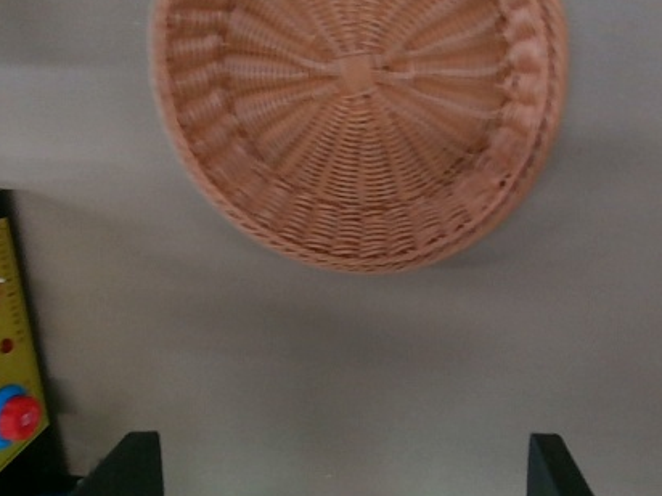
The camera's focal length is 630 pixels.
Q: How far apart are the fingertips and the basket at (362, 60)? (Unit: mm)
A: ~357 millimetres
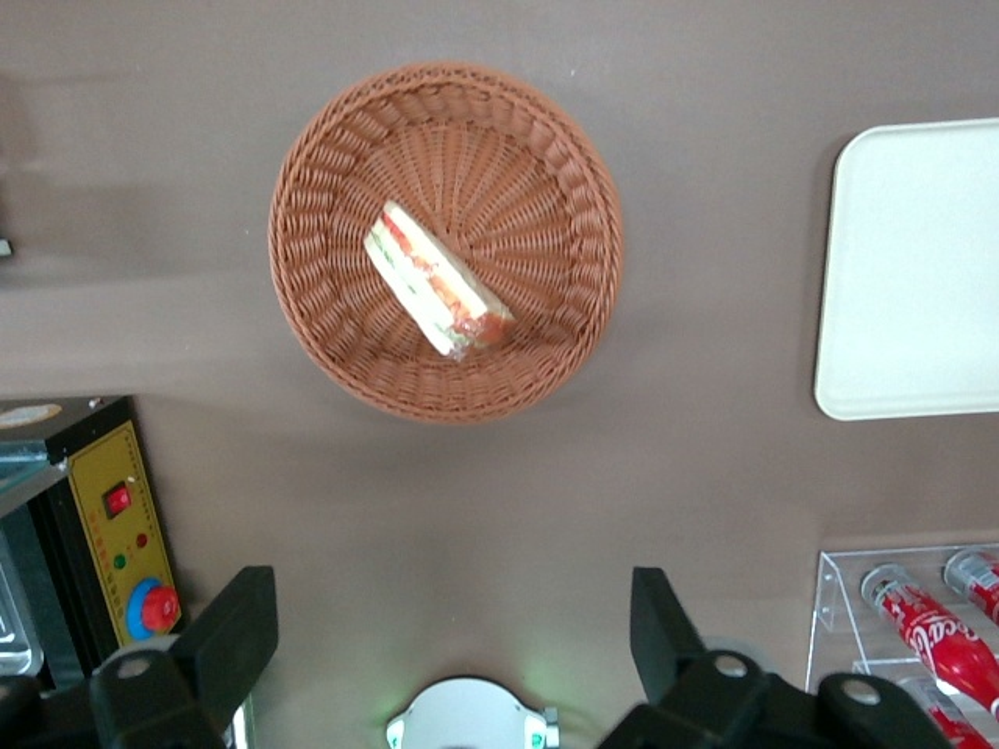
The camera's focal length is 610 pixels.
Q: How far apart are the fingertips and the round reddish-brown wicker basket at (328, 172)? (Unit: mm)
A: ~432 millimetres
